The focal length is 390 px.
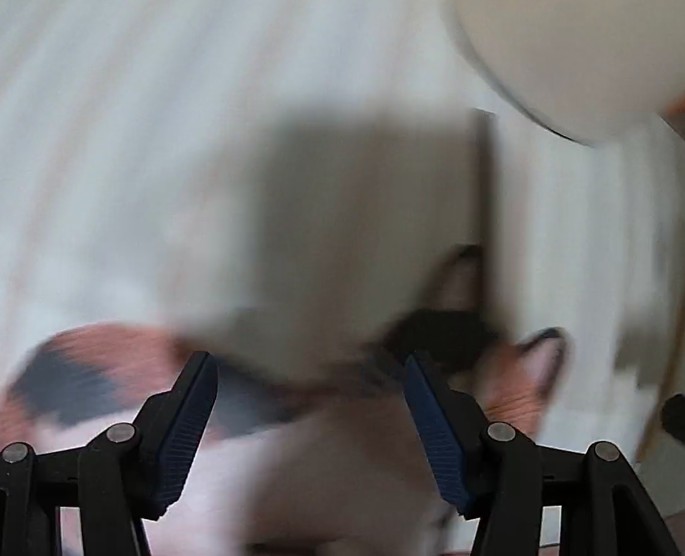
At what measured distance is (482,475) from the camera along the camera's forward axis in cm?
7.2

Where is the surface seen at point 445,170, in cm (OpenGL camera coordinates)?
(5.1, 5.2, -18.0)

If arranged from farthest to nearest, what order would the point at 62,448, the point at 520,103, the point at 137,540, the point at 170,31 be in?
the point at 520,103
the point at 170,31
the point at 62,448
the point at 137,540

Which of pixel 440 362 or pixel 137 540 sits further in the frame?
pixel 440 362

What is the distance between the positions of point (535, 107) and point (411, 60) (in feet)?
0.251

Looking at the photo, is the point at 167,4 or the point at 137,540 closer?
the point at 137,540

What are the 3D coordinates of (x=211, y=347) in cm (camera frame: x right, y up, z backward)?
(-5.4, -2.9, -15.2)

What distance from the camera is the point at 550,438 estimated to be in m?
0.173

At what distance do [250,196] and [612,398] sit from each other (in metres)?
0.233

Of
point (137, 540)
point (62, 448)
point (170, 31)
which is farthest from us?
point (170, 31)

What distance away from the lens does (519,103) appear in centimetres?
19.2

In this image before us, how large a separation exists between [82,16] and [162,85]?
0.314ft

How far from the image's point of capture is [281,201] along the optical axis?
0.539 ft

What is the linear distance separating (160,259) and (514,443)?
147mm

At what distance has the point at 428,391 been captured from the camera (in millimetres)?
96

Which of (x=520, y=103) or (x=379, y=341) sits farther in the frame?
(x=520, y=103)

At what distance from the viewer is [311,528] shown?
0.149 metres

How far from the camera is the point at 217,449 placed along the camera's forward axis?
14.7 centimetres

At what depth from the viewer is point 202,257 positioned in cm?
15.5

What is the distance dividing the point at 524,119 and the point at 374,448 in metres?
0.192

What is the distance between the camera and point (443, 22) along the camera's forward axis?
195mm

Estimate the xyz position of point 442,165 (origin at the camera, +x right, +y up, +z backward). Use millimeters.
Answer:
(50, 55, -180)

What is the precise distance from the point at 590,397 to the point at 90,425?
0.845 ft
